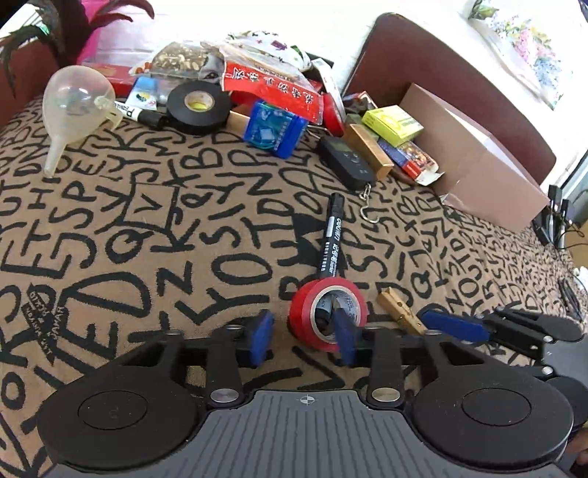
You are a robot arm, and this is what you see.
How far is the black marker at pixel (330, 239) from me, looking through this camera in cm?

22.5 cm

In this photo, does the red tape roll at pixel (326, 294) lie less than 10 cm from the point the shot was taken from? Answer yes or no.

no

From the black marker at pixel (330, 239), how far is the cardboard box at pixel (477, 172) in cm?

29.0 cm

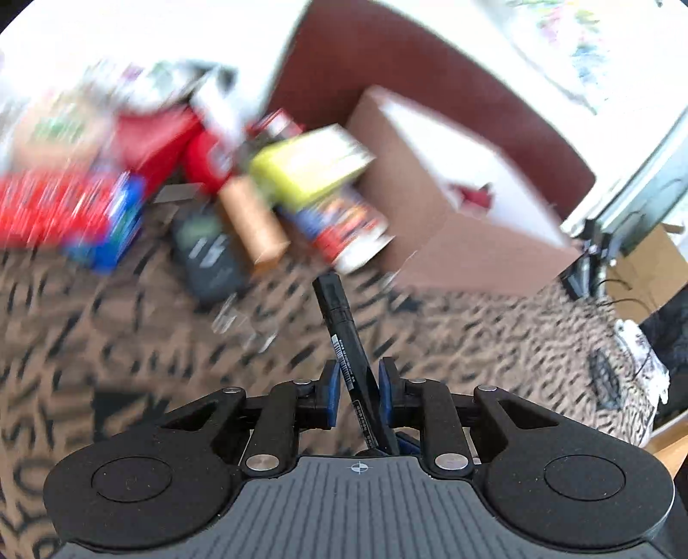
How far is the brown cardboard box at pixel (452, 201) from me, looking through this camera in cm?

25.6 cm

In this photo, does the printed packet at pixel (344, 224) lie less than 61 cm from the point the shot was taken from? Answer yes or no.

yes

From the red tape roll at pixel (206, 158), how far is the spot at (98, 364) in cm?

20.7 cm

